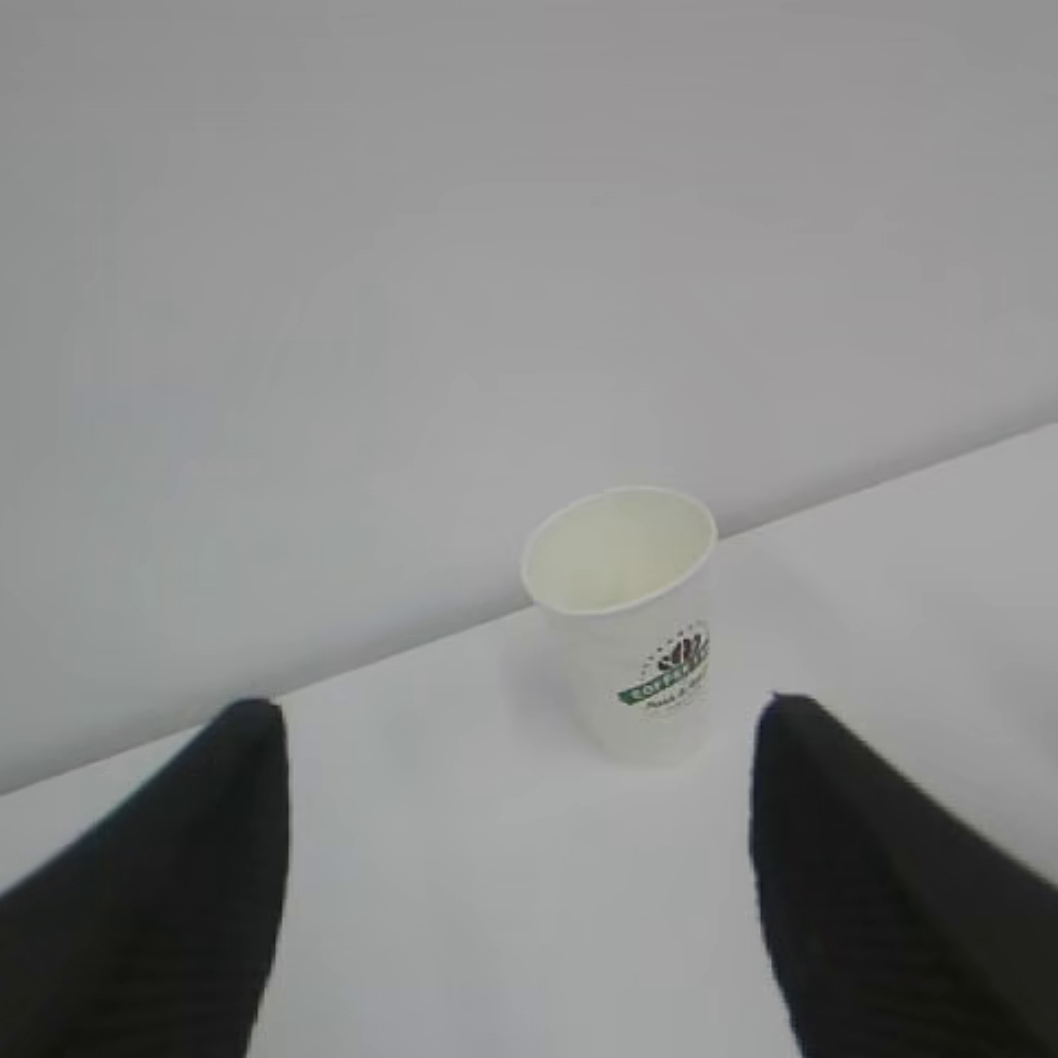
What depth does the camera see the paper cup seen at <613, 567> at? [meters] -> I'd say 0.528 meters.
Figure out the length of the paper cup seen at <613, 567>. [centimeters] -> 12.8 centimeters, roughly.
